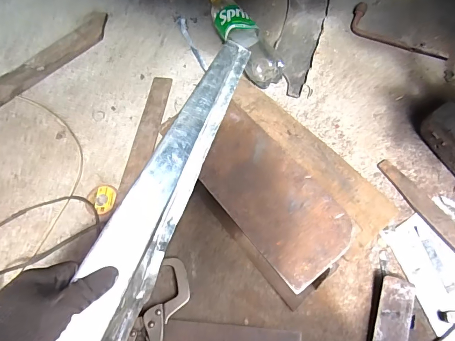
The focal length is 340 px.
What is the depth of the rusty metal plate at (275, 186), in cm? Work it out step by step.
Edges: (218, 130), (340, 258)
Real span across the line of sight ≈ 24.6 cm
Apparent span = √((340 − 218)² + (258 − 130)²) = 177 px
Depth = focal length × real span ÷ apparent span = 340 × 24.6 ÷ 177 = 47.3 cm
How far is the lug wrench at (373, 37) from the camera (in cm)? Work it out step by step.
Edges: (358, 3), (446, 60)
Real span across the line of sight ≈ 28.0 cm
Apparent span = √((446 − 358)² + (60 − 3)²) = 105 px
Depth = focal length × real span ÷ apparent span = 340 × 28.0 ÷ 105 = 90.7 cm
